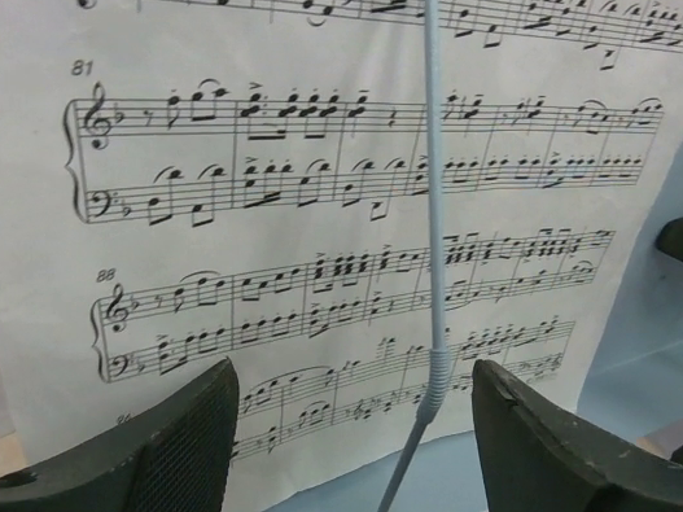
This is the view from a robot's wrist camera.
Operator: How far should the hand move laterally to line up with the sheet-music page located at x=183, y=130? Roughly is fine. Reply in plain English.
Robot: Roughly 3 centimeters left for the sheet-music page located at x=183, y=130.
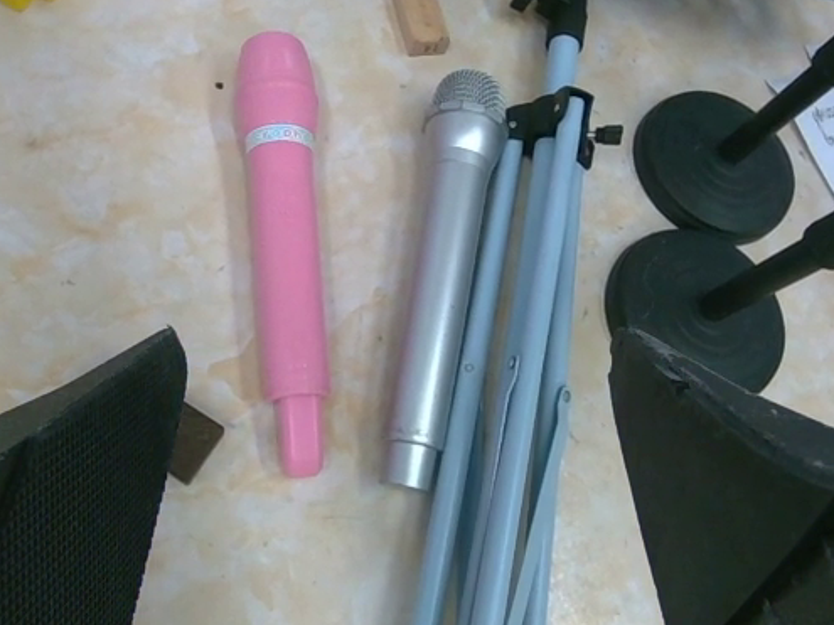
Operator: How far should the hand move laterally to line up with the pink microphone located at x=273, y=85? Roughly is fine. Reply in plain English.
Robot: Roughly 7 centimeters left for the pink microphone located at x=273, y=85.
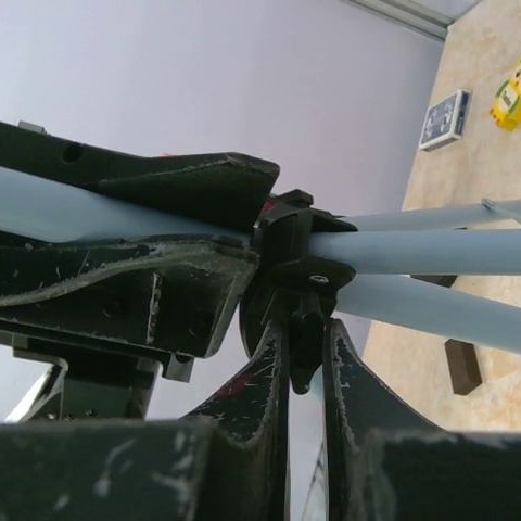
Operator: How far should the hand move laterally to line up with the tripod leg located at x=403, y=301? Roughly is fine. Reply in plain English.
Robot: Roughly 3 centimeters right for the tripod leg located at x=403, y=301.
